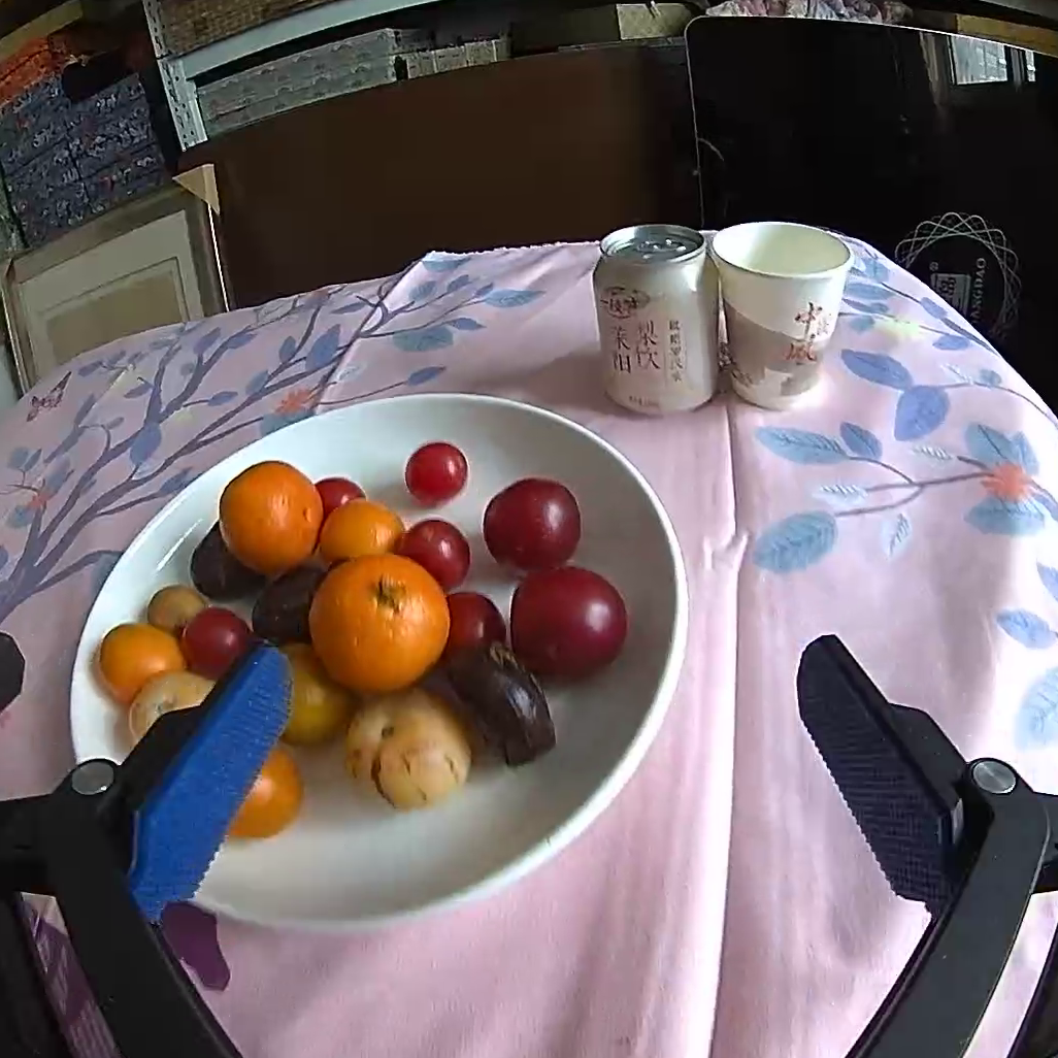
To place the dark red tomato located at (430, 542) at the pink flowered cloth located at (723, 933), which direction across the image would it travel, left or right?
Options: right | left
right
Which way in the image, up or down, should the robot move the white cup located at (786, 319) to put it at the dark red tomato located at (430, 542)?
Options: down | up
down
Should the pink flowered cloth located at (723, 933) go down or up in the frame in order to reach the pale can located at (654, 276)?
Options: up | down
up
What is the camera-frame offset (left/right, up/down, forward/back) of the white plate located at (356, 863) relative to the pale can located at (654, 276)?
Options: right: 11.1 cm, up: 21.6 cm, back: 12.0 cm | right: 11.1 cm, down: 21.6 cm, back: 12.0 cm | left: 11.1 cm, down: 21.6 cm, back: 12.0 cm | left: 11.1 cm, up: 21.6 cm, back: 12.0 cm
left: 11.1 cm, down: 21.6 cm, back: 12.0 cm
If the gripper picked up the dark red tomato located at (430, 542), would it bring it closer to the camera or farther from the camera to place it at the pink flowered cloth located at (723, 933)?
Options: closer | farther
closer
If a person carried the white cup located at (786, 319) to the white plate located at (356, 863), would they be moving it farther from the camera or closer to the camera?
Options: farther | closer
closer
